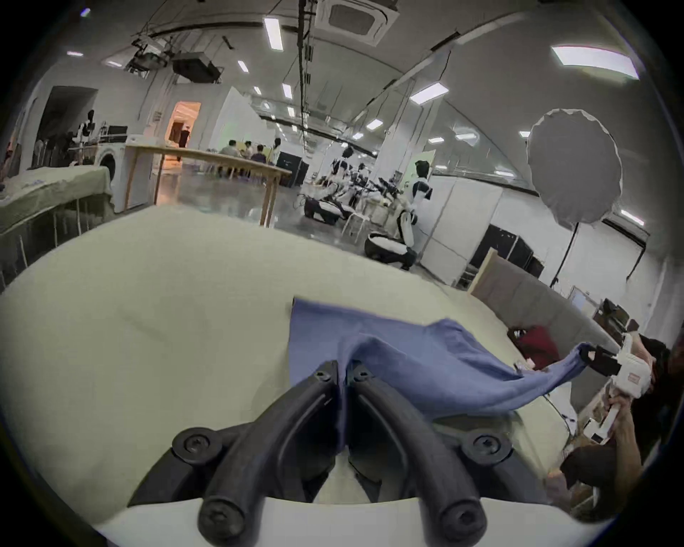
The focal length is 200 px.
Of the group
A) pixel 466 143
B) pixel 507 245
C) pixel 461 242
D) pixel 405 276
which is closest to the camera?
pixel 405 276

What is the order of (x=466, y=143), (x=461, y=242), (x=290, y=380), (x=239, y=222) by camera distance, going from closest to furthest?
(x=290, y=380), (x=239, y=222), (x=461, y=242), (x=466, y=143)

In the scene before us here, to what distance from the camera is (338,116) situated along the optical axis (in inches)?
269.61

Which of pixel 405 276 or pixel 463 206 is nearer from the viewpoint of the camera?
pixel 405 276

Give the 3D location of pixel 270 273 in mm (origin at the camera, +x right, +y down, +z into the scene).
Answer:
(-207, -2, 563)

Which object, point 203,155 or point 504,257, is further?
point 504,257

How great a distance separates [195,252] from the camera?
0.492m

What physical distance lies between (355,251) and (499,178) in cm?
767.4

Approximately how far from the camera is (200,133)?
425.2cm

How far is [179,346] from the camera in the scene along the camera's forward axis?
0.790 ft

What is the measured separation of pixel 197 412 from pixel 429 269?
356.3 cm

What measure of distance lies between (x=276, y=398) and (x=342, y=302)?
35.2cm

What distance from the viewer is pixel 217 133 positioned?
15.039 ft

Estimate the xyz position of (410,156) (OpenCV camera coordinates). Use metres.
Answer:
(2.045, -3.492, 5.166)

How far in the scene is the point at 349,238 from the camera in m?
3.480

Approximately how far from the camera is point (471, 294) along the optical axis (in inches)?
50.14

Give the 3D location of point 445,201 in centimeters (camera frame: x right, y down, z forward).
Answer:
(184.1, -129.9, 315.2)

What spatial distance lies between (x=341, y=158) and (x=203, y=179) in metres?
3.873

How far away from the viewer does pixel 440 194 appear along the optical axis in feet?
10.907

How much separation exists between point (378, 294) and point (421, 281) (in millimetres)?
503

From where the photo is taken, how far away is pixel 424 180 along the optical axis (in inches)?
90.12

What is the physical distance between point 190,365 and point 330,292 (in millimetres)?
425

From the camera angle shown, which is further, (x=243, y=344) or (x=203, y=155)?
(x=203, y=155)
